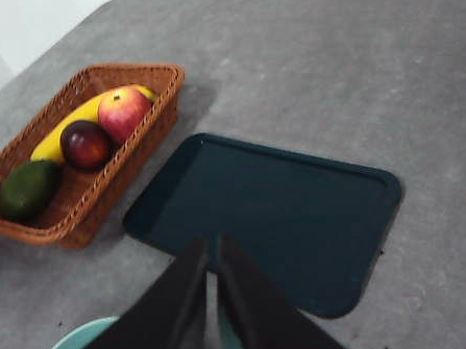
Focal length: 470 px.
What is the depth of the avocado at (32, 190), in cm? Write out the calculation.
Actual size ≈ 5.8 cm
Edge pixels: (9, 174), (48, 202)
Size in the image = √((48 - 9)² + (202 - 174)²) = 48 px
Distance = focal length × actual size / size in the image = 470 × 5.8 / 48 = 56.8 cm
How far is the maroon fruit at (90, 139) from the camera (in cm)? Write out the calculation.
Actual size ≈ 6.1 cm
Edge pixels: (68, 162), (103, 128)
Size in the image = √((103 - 68)² + (162 - 128)²) = 49 px
Distance = focal length × actual size / size in the image = 470 × 6.1 / 49 = 58.5 cm
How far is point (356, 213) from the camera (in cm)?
45.4
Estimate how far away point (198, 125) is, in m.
0.635
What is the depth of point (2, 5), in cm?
127.4
